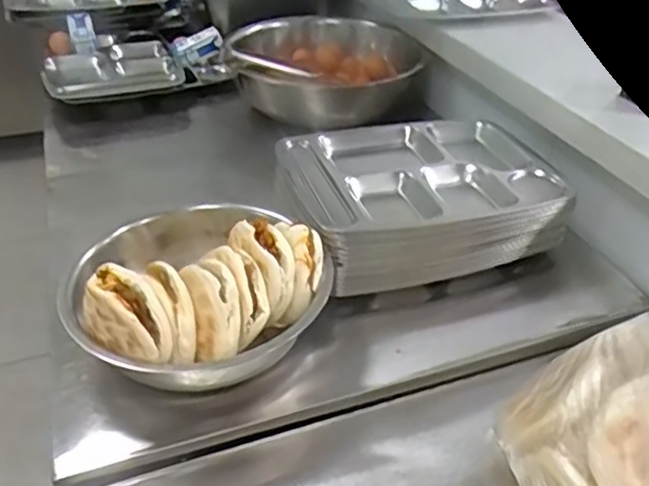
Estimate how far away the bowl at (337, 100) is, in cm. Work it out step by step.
Edge pixels: (237, 76), (425, 65)
Actual span ≈ 35.2 cm
Span in the image = √((425 - 237)² + (76 - 65)²) = 188 px
Focal length ≈ 630 px
Depth = focal length · actual span / span in the image = 630 · 35.2 / 188 = 118.0 cm
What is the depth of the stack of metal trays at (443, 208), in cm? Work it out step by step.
Edge pixels: (303, 218), (566, 182)
Actual span ≈ 35.9 cm
Span in the image = √((566 - 303)² + (218 - 182)²) = 265 px
Depth = focal length · actual span / span in the image = 630 · 35.9 / 265 = 85.3 cm
